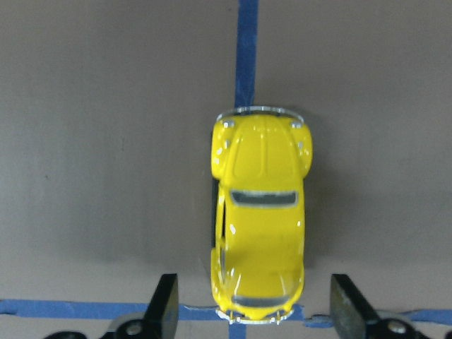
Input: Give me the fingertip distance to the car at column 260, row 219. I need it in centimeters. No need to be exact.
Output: Looks like 4 centimeters.
